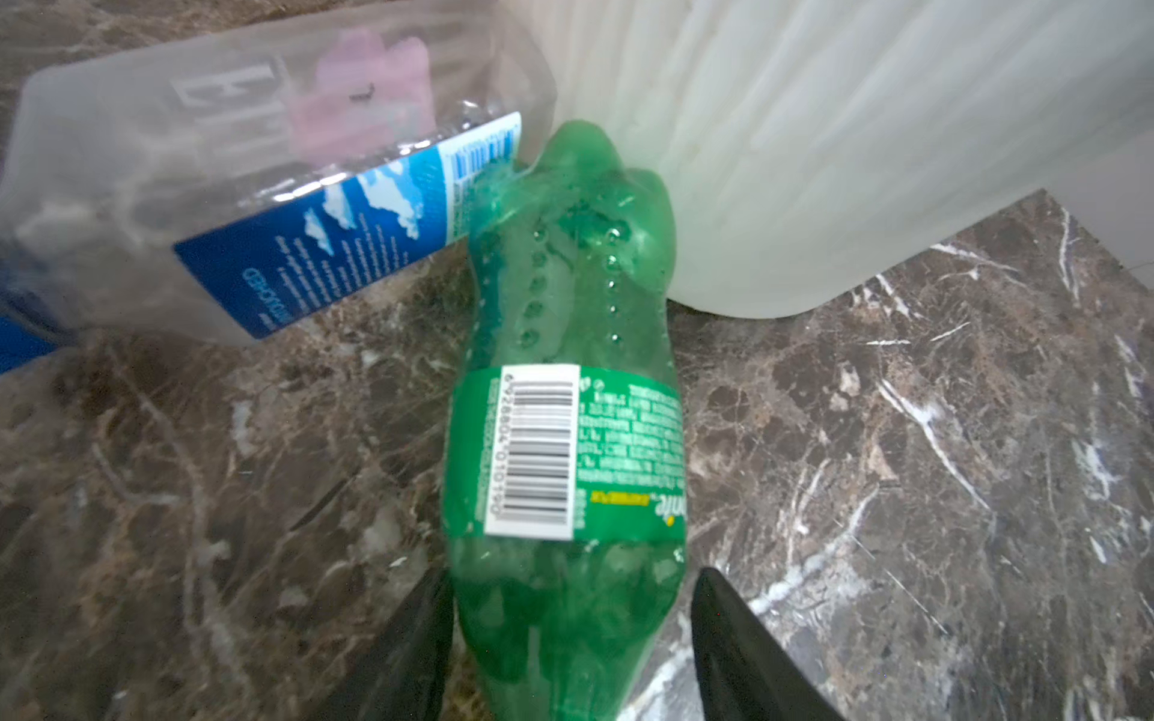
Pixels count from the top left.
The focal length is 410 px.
<question>What's your best estimate of how long the blue label located at (x=346, y=229) is? Tell me briefly.</question>
<answer>8.7 cm, roughly.</answer>
<question>So how far away from us is the green bottle in this picture? Answer in a sentence.</question>
<answer>The green bottle sits about 7.9 cm away.</answer>
<question>I want to know how far the blue label located at (x=346, y=229) is from the camera. Answer in a sentence.</question>
<answer>It's 10.3 cm away.</answer>
<question>Check whether the blue label located at (x=346, y=229) measures more than 1 cm from side to side. Yes or no?</question>
<answer>Yes</answer>
